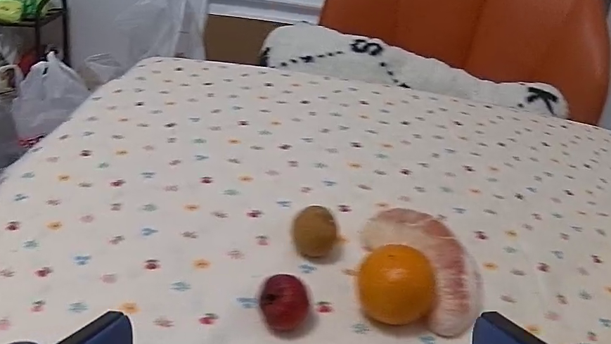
> If this photo were flipped top-to-bottom, would the small red fruit at x=284, y=301 appear to the right or left of the peeled pomelo segment?
Left
> To bring the small red fruit at x=284, y=301 into the middle of the view after focusing on the orange at x=394, y=276, should I tell the operator to pan left or right?
Left
